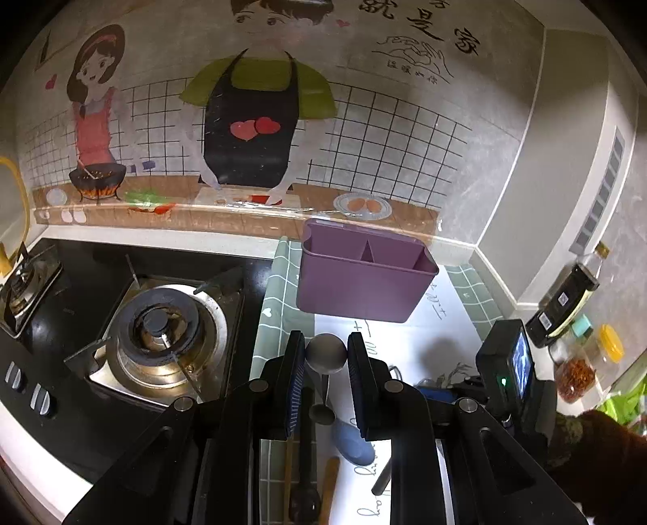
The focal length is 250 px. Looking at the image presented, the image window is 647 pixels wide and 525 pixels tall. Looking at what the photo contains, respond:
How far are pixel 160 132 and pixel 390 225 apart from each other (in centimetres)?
49.9

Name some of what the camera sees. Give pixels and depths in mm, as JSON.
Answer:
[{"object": "metal spoon", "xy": [325, 350], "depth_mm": 118}, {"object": "purple caddy", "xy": [364, 275], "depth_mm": 315}]

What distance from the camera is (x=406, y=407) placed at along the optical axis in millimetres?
66

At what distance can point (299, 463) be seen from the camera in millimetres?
201

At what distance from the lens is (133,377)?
215 millimetres

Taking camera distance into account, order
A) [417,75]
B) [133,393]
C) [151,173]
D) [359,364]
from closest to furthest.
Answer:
[359,364], [133,393], [417,75], [151,173]

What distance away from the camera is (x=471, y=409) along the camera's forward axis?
60 millimetres

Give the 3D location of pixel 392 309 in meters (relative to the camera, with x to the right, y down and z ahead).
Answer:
(0.101, 0.054, 0.359)

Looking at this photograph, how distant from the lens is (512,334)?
0.167 metres

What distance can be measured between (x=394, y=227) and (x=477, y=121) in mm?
292

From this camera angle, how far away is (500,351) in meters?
0.151

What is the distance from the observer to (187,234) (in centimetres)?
45.0

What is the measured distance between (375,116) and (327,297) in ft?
1.019

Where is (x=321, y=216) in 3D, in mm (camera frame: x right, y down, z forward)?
(-6, -111, 477)

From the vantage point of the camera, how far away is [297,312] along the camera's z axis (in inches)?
14.07

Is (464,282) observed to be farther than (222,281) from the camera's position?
Yes

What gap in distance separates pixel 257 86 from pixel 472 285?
1.889 feet

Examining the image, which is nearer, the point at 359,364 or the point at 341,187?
the point at 359,364
